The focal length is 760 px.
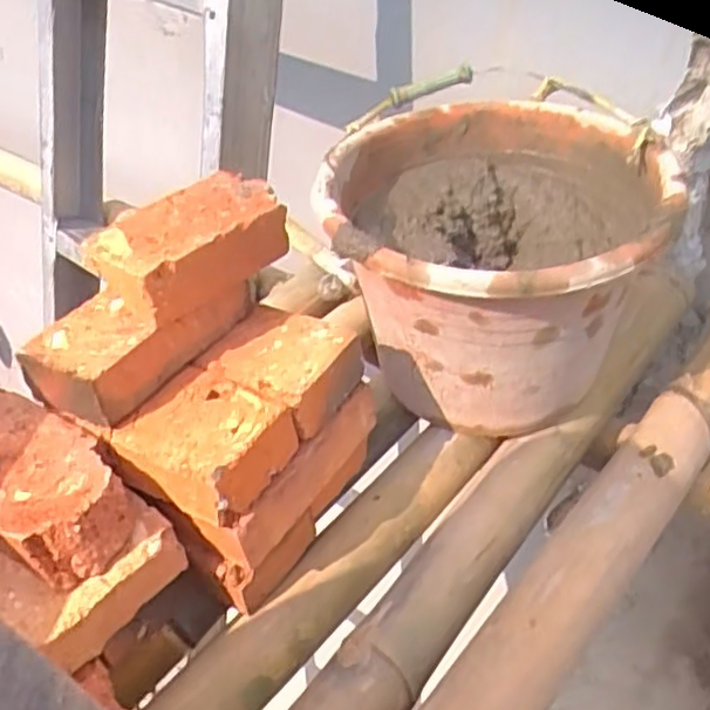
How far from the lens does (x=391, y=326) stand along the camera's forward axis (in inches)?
22.72

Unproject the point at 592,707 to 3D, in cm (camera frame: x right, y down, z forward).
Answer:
(40.1, 59.5, 127.8)

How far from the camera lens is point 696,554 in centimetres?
96.8

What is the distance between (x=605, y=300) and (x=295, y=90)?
0.582 m

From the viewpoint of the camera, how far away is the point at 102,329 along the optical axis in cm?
49.4

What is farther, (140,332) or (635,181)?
(635,181)

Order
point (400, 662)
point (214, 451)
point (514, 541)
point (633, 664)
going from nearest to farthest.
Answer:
point (214, 451) < point (400, 662) < point (514, 541) < point (633, 664)

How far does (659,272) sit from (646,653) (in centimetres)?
66.5

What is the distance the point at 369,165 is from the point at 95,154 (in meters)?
0.610

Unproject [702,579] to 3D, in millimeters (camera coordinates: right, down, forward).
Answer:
(456, 295, 993)

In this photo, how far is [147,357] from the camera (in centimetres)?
48.6

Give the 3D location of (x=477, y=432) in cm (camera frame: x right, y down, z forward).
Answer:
(10.0, 6.3, 61.6)

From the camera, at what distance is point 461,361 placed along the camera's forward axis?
0.557 m

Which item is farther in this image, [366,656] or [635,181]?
[635,181]

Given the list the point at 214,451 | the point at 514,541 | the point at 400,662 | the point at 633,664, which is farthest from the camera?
the point at 633,664

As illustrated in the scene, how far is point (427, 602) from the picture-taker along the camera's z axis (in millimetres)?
535

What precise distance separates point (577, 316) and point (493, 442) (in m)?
0.163

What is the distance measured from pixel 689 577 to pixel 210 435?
79.3 cm

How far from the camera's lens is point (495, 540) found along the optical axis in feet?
1.866

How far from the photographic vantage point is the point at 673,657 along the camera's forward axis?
110.5 centimetres

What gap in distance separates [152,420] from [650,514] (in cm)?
36.2

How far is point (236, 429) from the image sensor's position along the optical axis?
18.55 inches
